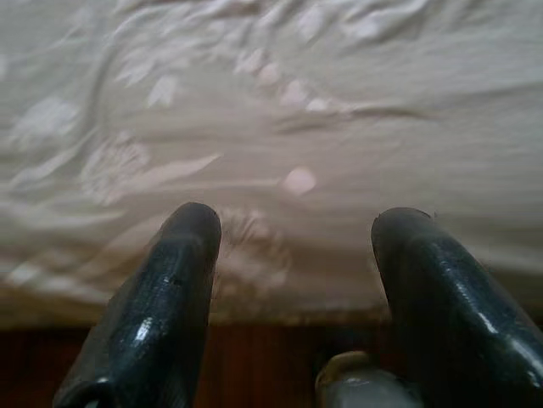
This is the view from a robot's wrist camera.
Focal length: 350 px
Prompt: Tell me the distance from the viewpoint to the surface at x=373, y=120. [centimeters] Use a full sentence.
Response: By my estimate, the surface at x=373, y=120 is 26.1 centimeters from the camera.

Prompt: If you stretched a string from the surface at x=219, y=237 straight to the surface at x=340, y=55, how long would it be? [centimeters] Use a full sentence.
Response: The actual distance between the surface at x=219, y=237 and the surface at x=340, y=55 is close to 23.3 centimeters.

Prompt: Using depth, how far is the surface at x=428, y=93 from the surface at x=373, y=120? [centimeters] Use a full sentence.
Response: From the surface at x=428, y=93 to the surface at x=373, y=120 it is 4.8 centimeters.

Prompt: Identify whichever of the surface at x=477, y=237 and the surface at x=219, y=237 lies farther from the camera. Use a full sentence.
Response: Out of the surface at x=477, y=237 and the surface at x=219, y=237, the one further from the camera is the surface at x=477, y=237.

Prompt: What is the depth value of the surface at x=209, y=27? [centimeters] Use a full sentence.
Response: The z-distance from the camera to the surface at x=209, y=27 is 30.1 centimeters.

Prompt: Give me the depth of the surface at x=338, y=182. [centimeters] Use a full sentence.
Response: From where the picture was taken, the surface at x=338, y=182 is about 25.1 centimeters away.

